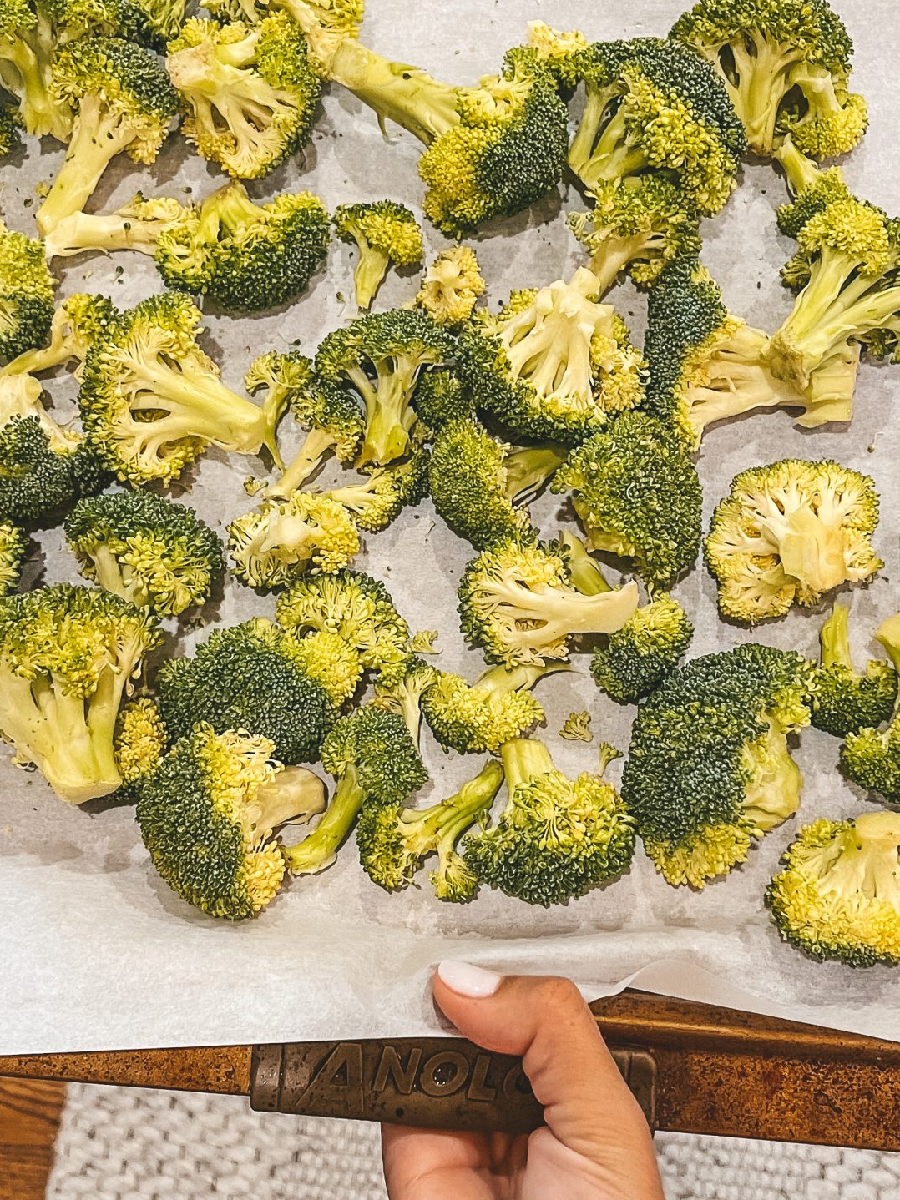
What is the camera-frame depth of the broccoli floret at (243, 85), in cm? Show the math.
Edges: (243, 20), (243, 179)
Physical size parallel to the image plane ≈ 4.5 cm
Apparent size = 179 − 20 = 159 px
Focal length ≈ 1590 px
Distance = focal length × physical size / apparent size = 1590 × 4.5 / 159 = 45.0 cm
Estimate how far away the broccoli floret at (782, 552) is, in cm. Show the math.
Edges: (704, 558), (881, 558)
Physical size parallel to the image plane ≈ 4.6 cm
Apparent size = 881 − 704 = 177 px
Distance = focal length × physical size / apparent size = 1590 × 4.6 / 177 = 41.3 cm
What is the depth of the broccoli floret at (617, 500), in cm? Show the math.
Edges: (589, 437), (691, 570)
Physical size parallel to the image plane ≈ 4.3 cm
Apparent size = √((691 − 589)² + (570 − 437)²) = 168 px
Distance = focal length × physical size / apparent size = 1590 × 4.3 / 168 = 40.7 cm
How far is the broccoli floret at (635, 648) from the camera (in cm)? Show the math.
Edges: (599, 687), (684, 609)
Physical size parallel to the image plane ≈ 3.0 cm
Apparent size = √((684 − 599)² + (687 − 609)²) = 115 px
Distance = focal length × physical size / apparent size = 1590 × 3.0 / 115 = 41.5 cm
